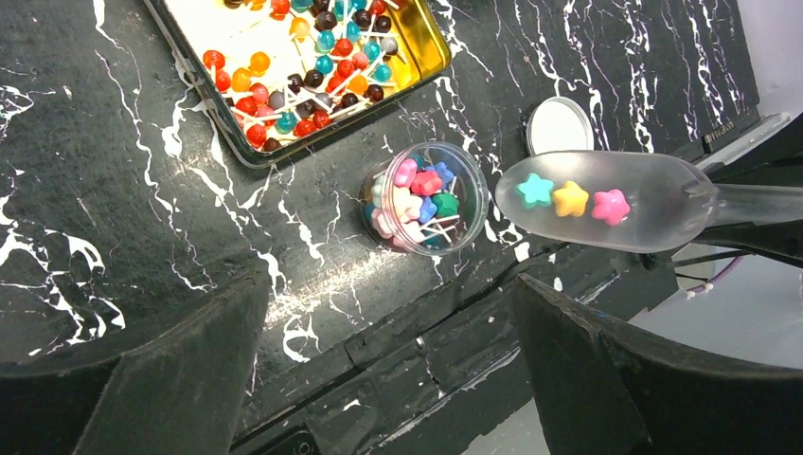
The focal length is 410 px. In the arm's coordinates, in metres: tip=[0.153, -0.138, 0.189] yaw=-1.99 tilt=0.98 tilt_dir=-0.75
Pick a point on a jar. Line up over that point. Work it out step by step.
Jar: pixel (425, 194)
Where the gripper would land: (288, 260)
Gap right in the picture ≈ 0.097 m
Gap up in the picture ≈ 0.050 m
Picture right, in the arm's axes = (cos(yaw), sin(yaw)) = (cos(-1.99), sin(-1.99)) = (-0.407, -0.913)
Picture up, in the arm's axes = (-sin(yaw), cos(yaw)) = (0.913, -0.407)
Move = gap right × picture right + gap up × picture up = 0.097 × (-0.407, -0.913) + 0.050 × (0.913, -0.407) = (0.006, -0.109) m
Goal = tip + move = (0.153, -0.138) + (0.006, -0.109) = (0.159, -0.247) m
Distance to move = √(0.006² + (-0.109)²) = 0.109 m
Lined up before moving (within 0.02 m)? 0.109 ≥ 0.02, so no
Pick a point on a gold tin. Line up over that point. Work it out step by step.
Gold tin: pixel (422, 43)
Where the gripper would land: (288, 260)
Gap right in the picture ≈ 0.096 m
Gap up in the picture ≈ 0.171 m
Picture right, in the arm's axes = (cos(yaw), sin(yaw)) = (cos(-1.99), sin(-1.99)) = (-0.407, -0.913)
Picture up, in the arm's axes = (-sin(yaw), cos(yaw)) = (0.913, -0.407)
Move = gap right × picture right + gap up × picture up = 0.096 × (-0.407, -0.913) + 0.171 × (0.913, -0.407) = (0.117, -0.157) m
Goal = tip + move = (0.153, -0.138) + (0.117, -0.157) = (0.270, -0.295) m
Distance to move = √(0.117² + (-0.157)²) = 0.196 m
Lined up before moving (within 0.02 m)? 0.196 ≥ 0.02, so no
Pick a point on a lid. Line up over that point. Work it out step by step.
Lid: pixel (559, 125)
Where the gripper would land: (288, 260)
Gap right in the picture ≈ 0.272 m
Gap up in the picture ≈ 0.133 m
Picture right, in the arm's axes = (cos(yaw), sin(yaw)) = (cos(-1.99), sin(-1.99)) = (-0.407, -0.913)
Picture up, in the arm's axes = (-sin(yaw), cos(yaw)) = (0.913, -0.407)
Move = gap right × picture right + gap up × picture up = 0.272 × (-0.407, -0.913) + 0.133 × (0.913, -0.407) = (0.011, -0.302) m
Goal = tip + move = (0.153, -0.138) + (0.011, -0.302) = (0.164, -0.440) m
Distance to move = √(0.011² + (-0.302)²) = 0.302 m
Lined up before moving (within 0.02 m)? 0.302 ≥ 0.02, so no
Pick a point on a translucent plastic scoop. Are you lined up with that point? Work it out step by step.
Translucent plastic scoop: pixel (668, 203)
Where the gripper would land: (288, 260)
Gap right in the picture ≈ 0.172 m
Gap up in the picture ≈ 0.035 m
Picture right, in the arm's axes = (cos(yaw), sin(yaw)) = (cos(-1.99), sin(-1.99)) = (-0.407, -0.913)
Picture up, in the arm's axes = (-sin(yaw), cos(yaw)) = (0.913, -0.407)
Move = gap right × picture right + gap up × picture up = 0.172 × (-0.407, -0.913) + 0.035 × (0.913, -0.407) = (-0.038, -0.171) m
Goal = tip + move = (0.153, -0.138) + (-0.038, -0.171) = (0.115, -0.309) m
Distance to move = √((-0.038)² + (-0.171)²) = 0.175 m
Lined up (within 0.02 m)? 0.175 ≥ 0.02, so no
